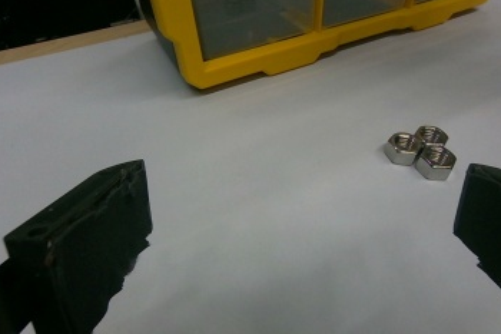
What's the actual width across the steel nut located at (402, 146), in inches? Leave out the unit.
0.8

How far are the steel nut located at (402, 146) and the wooden strip located at (57, 45) from each other, in inches? Leave out the unit.
15.4

Of the wooden strip and the steel nut located at (402, 146), which has the smaller depth?
steel nut

